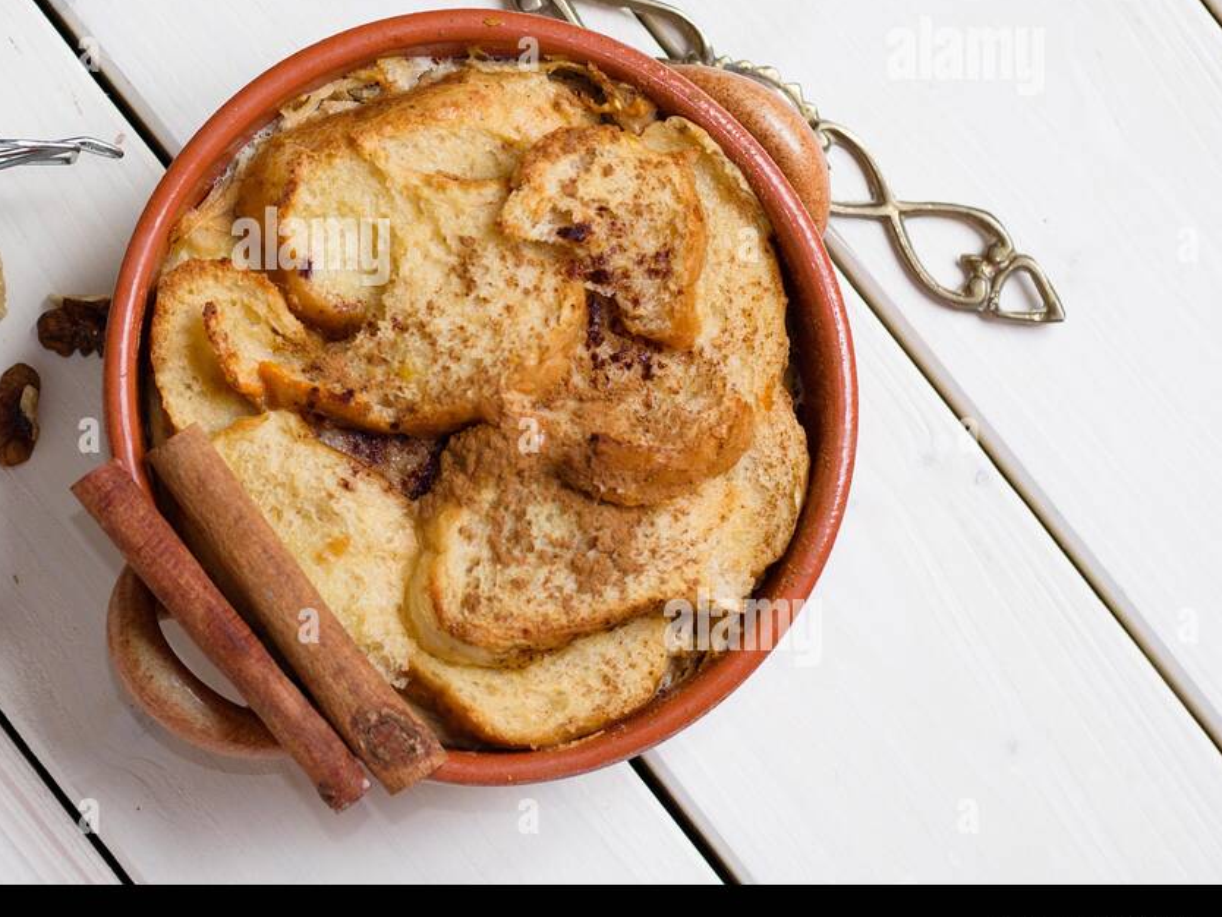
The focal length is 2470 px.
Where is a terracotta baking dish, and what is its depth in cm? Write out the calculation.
Pixel: (808, 358)
Edges: (128, 468), (837, 290)
Size in the image = sqrt((837 - 128)^2 + (468 - 290)^2) = 731 px
True size ≈ 15.5 cm
Depth = focal length * true size / size in the image = 2470 * 15.5 / 731 = 52.4 cm
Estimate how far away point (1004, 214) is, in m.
0.61
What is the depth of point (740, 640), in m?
0.52
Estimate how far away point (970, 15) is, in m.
0.62
